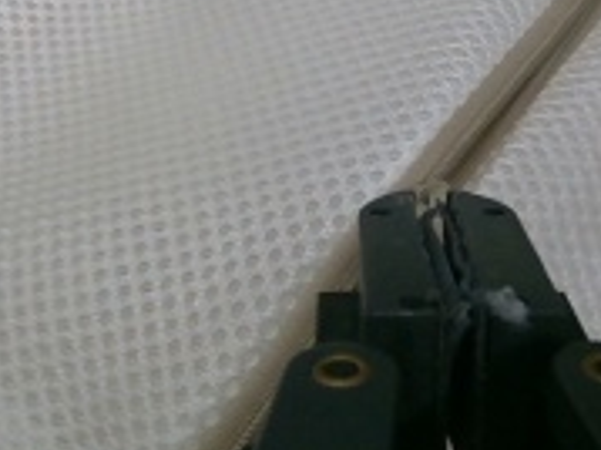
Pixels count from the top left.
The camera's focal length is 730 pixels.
Depth comparison of the surface at (176, 172) and the surface at (491, 317): the farther is the surface at (176, 172).
Relative to the camera, the surface at (340, 438) sits at a depth of 6.3 cm.
The distance between the lens and the surface at (481, 152) is 17.0 cm.
Comparing how far the surface at (142, 240) and the surface at (287, 371) are from the camera, the nearer is the surface at (287, 371).
Seen from the camera, the surface at (357, 438) lies at a depth of 6.3 cm.
As the crow flies, the surface at (357, 438) to the surface at (142, 240) is 10.3 cm.
